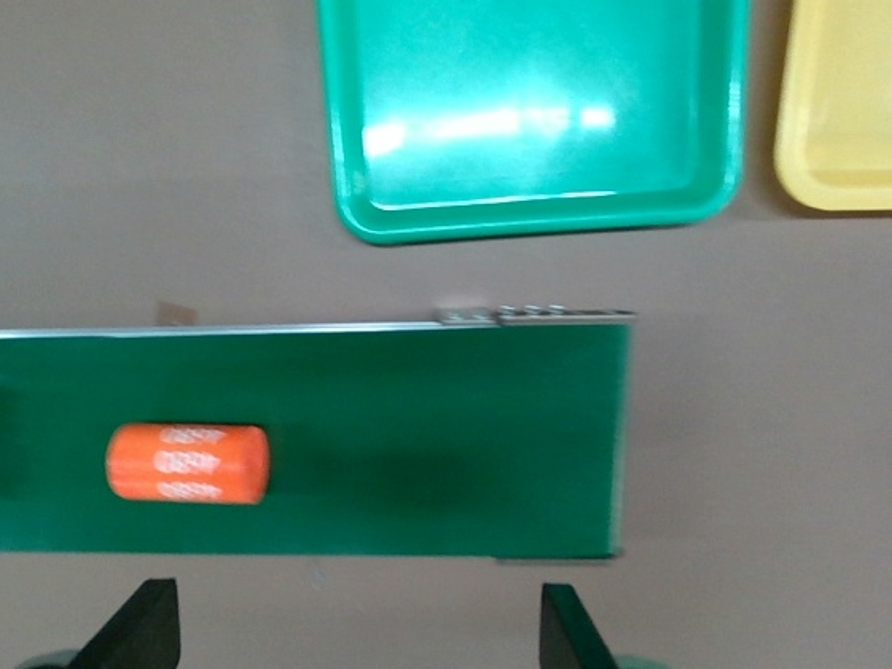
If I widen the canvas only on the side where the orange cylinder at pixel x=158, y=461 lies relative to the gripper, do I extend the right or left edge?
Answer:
left
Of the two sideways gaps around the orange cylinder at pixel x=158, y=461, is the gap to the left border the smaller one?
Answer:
yes
